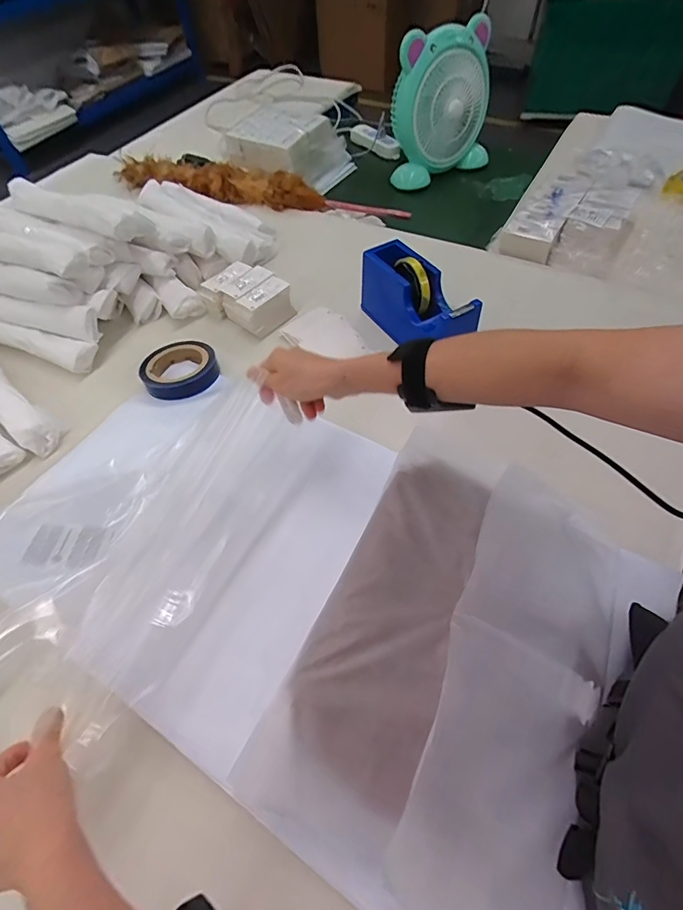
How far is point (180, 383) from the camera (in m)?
0.65
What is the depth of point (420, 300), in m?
0.64
